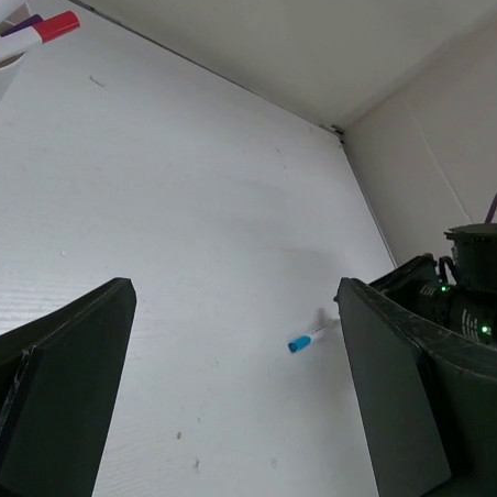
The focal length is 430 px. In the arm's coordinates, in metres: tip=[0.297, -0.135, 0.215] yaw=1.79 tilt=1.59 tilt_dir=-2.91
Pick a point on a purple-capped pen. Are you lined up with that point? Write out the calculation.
Purple-capped pen: pixel (34, 19)
Spot straight below the gripper: (16, 425)
Offset right in the picture ~ -0.105 m (as if seen from straight overhead; perspective puts the point's pixel right of the landing spot)
Offset up in the picture ~ 0.224 m
Picture right, in the arm's axes = (cos(yaw), sin(yaw)) = (cos(1.79), sin(1.79)) = (-0.217, 0.976)
Picture up, in the arm's axes = (-sin(yaw), cos(yaw)) = (-0.976, -0.217)
Move = offset right * picture right + offset up * picture up = -0.105 * (-0.217, 0.976) + 0.224 * (-0.976, -0.217) = (-0.196, -0.151) m
New position = tip + move = (0.297, -0.135) + (-0.196, -0.151) = (0.101, -0.286) m
Distance to move = sqrt((-0.196)**2 + (-0.151)**2) = 0.247 m
Lined up (within 0.02 m)? 0.247 >= 0.02, so no
